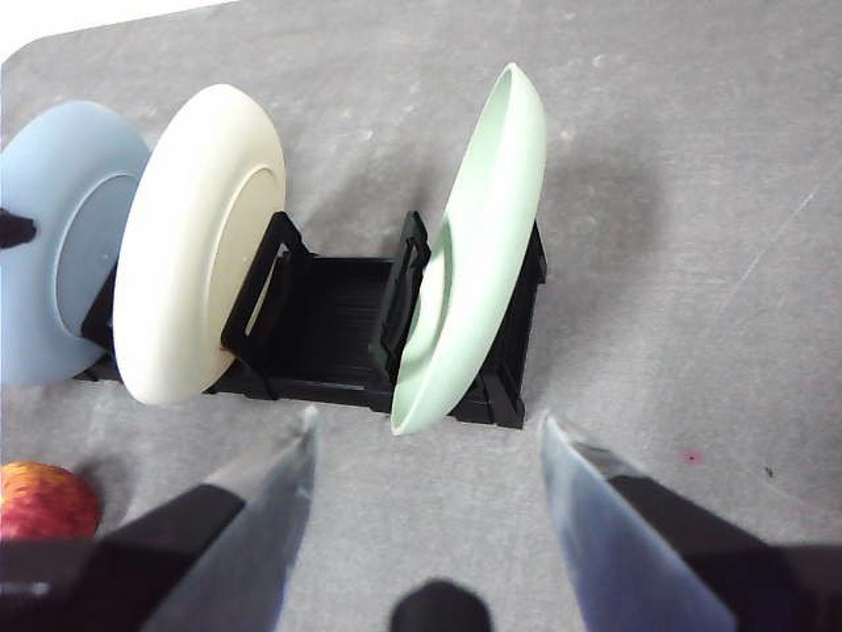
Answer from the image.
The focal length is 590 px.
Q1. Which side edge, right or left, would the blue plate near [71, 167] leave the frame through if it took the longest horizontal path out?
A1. right

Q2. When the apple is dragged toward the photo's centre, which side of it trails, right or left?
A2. left

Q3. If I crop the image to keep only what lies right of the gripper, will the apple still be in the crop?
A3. no

